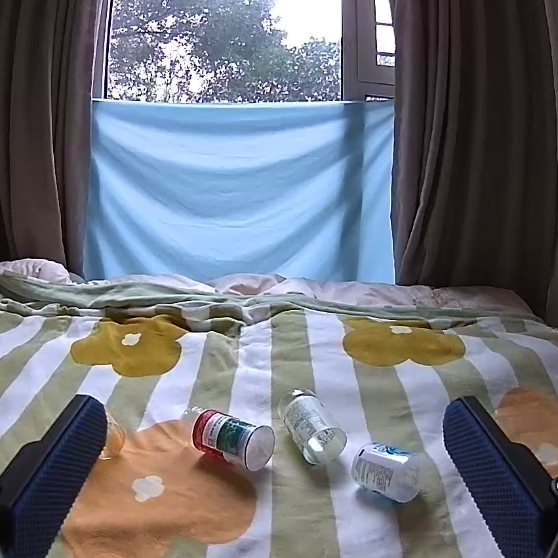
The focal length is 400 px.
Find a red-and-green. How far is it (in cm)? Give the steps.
Pixel: (234, 437)
Endpoints: (192, 428), (273, 453)
Size in the image = √((273 − 192)² + (453 − 428)²) = 85 px
Actual size ≈ 11.0 cm
Distance = focal length × actual size ÷ size in the image = 400 × 11.0 ÷ 85 = 51.8 cm
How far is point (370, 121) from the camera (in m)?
1.257
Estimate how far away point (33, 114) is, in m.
1.012
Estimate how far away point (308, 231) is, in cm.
136.6
